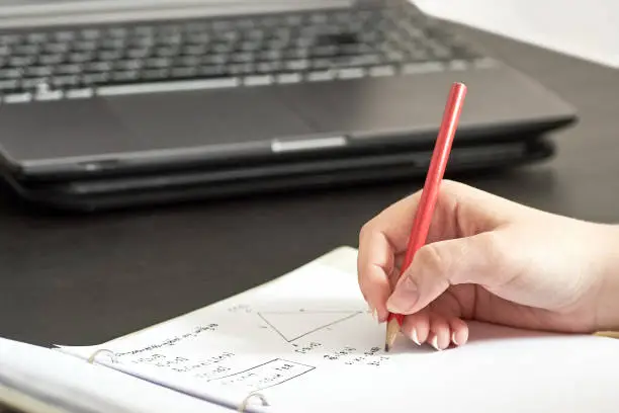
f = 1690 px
1. What's the depth of the red pencil at (429, 192) in this frame? Report lengths in millimeters. Digits only.
1018
2. Roughly how far is the red pencil at (429, 192) from pixel (415, 271) in the actual scene? Report lengths in millimeters. Digits only.
69
3. Is pixel (415, 271) in front of pixel (244, 155), as seen from the camera?
Yep
4. Find the depth of pixel (504, 354). Report lengths in millimeters. Digits only.
965
5. If I'm looking through this camera, how far away is pixel (162, 303)? Report lengths in millimeters. Digits only.
1062
6. Pixel (504, 354) from pixel (244, 155), distance? Report lengths in millimeters. Digits only.
317
